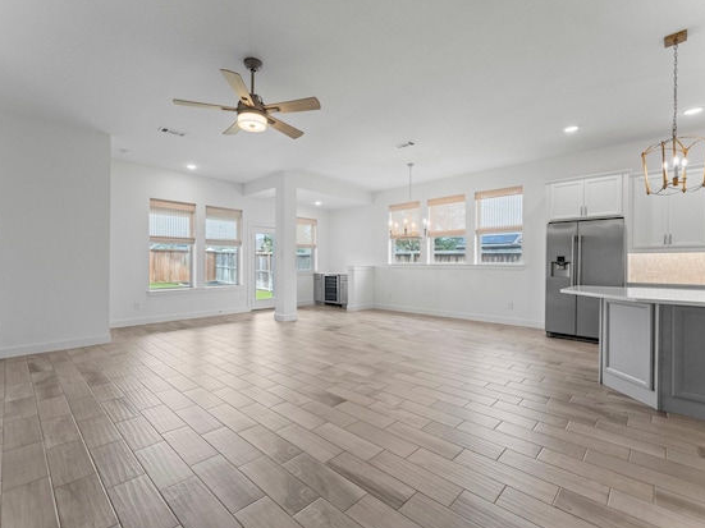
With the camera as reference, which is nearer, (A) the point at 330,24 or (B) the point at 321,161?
(A) the point at 330,24

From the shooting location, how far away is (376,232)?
8.61 meters

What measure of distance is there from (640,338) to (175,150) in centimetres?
622

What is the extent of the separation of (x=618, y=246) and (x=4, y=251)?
7898 millimetres

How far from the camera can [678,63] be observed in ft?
10.3

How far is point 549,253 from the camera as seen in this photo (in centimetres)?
552

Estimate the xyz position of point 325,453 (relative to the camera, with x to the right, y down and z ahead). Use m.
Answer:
(-0.16, 1.12, 2.00)

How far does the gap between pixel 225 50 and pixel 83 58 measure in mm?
1296

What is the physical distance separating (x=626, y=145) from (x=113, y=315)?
8.64 meters

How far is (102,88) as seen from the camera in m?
3.43

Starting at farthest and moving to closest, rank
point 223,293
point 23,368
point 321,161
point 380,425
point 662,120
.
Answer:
point 223,293
point 321,161
point 662,120
point 23,368
point 380,425

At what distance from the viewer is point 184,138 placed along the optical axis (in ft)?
16.0

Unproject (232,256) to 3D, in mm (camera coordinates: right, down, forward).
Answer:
(-2737, -167, 7641)

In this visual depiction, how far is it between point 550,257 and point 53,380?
21.5ft

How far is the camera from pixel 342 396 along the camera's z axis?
2.85 metres

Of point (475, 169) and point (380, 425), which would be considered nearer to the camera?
point (380, 425)

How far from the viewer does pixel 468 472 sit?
1.84 meters

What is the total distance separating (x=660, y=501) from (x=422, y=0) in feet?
10.4

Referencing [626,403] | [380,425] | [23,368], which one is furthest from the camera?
[23,368]

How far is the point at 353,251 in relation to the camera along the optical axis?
358 inches

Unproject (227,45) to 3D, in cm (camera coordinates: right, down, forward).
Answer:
(-103, -179, 277)

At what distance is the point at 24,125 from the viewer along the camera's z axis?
13.3 feet
